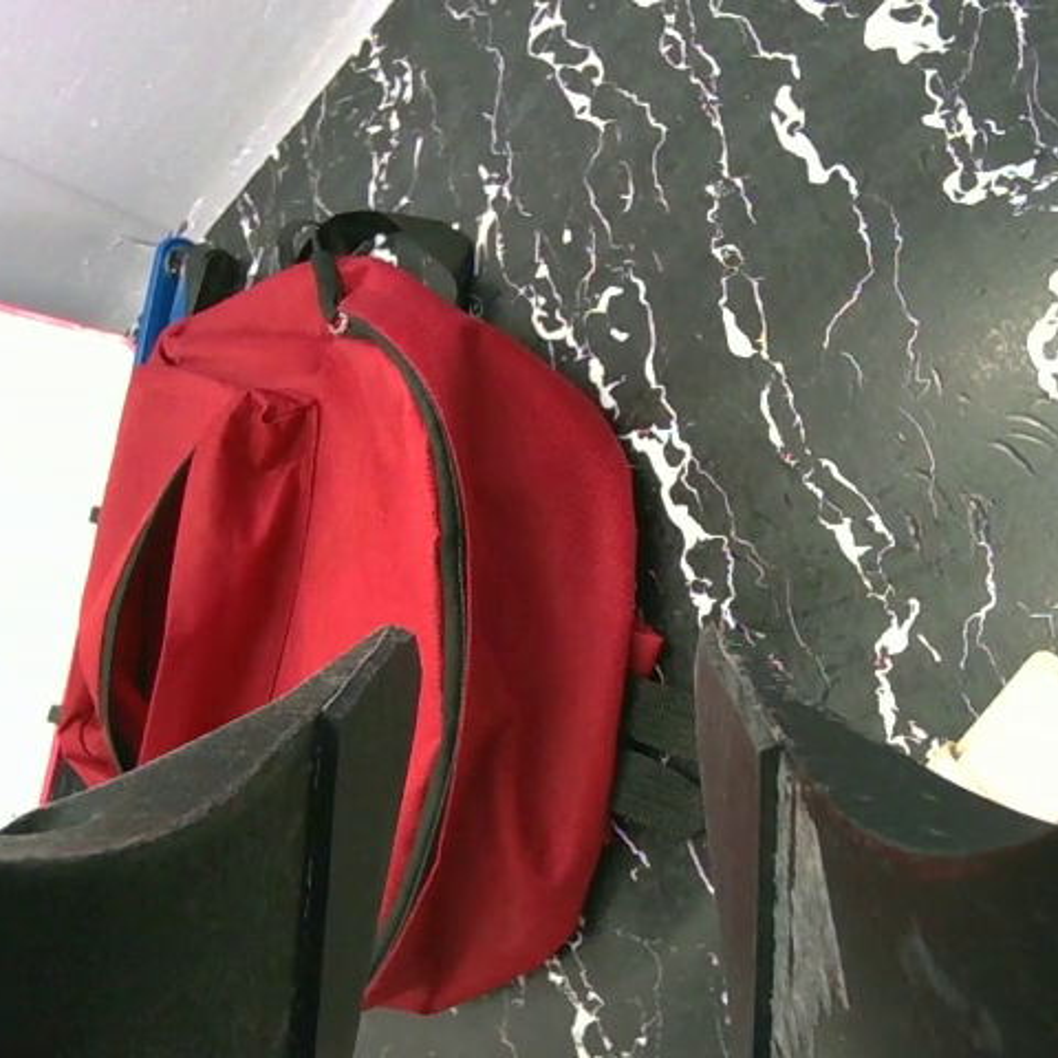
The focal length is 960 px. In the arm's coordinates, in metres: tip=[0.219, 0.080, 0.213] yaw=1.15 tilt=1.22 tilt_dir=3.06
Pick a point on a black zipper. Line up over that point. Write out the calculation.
Black zipper: at (362, 329)
Going straight down, the gripper lands at: (998, 693)
Offset right in the picture: about -0.212 m
Offset up in the picture: about 0.155 m
Picture right, in the arm's axes = (cos(yaw), sin(yaw)) = (cos(1.15), sin(1.15)) = (0.408, 0.913)
Picture up, in the arm's axes = (-sin(yaw), cos(yaw)) = (-0.913, 0.408)
Move = offset right * picture right + offset up * picture up = -0.212 * (0.408, 0.913) + 0.155 * (-0.913, 0.408) = (-0.228, -0.130) m
New position = tip + move = (0.219, 0.080) + (-0.228, -0.130) = (-0.009, -0.050) m
Length of the move = sqrt((-0.228)^2 + (-0.130)^2) = 0.262 m
Lined up to begin with (within 0.02 m)? 0.262 >= 0.02, so no
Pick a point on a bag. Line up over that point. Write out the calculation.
Bag: at (369, 479)
Going straight down, the gripper lands at: (998, 693)
Offset right in the picture: about -0.237 m
Offset up in the picture: about 0.100 m
Picture right, in the arm's axes = (cos(yaw), sin(yaw)) = (cos(1.15), sin(1.15)) = (0.408, 0.913)
Picture up, in the arm's axes = (-sin(yaw), cos(yaw)) = (-0.913, 0.408)
Move = offset right * picture right + offset up * picture up = -0.237 * (0.408, 0.913) + 0.100 * (-0.913, 0.408) = (-0.188, -0.176) m
New position = tip + move = (0.219, 0.080) + (-0.188, -0.176) = (0.031, -0.096) m
Length of the move = sqrt((-0.188)^2 + (-0.176)^2) = 0.258 m
Lined up to begin with (within 0.02 m)? 0.258 >= 0.02, so no
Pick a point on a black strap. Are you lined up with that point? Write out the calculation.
Black strap: at (655, 783)
Going straight down, the gripper lands at: (998, 693)
Offset right in the picture: about -0.132 m
Offset up in the picture: about -0.029 m
Picture right, in the arm's axes = (cos(yaw), sin(yaw)) = (cos(1.15), sin(1.15)) = (0.408, 0.913)
Picture up, in the arm's axes = (-sin(yaw), cos(yaw)) = (-0.913, 0.408)
Move = offset right * picture right + offset up * picture up = -0.132 * (0.408, 0.913) + (-0.029) * (-0.913, 0.408) = (-0.027, -0.132) m
New position = tip + move = (0.219, 0.080) + (-0.027, -0.132) = (0.192, -0.052) m
Length of the move = sqrt((-0.027)^2 + (-0.132)^2) = 0.135 m
Lined up (within 0.02 m)? 0.135 >= 0.02, so no
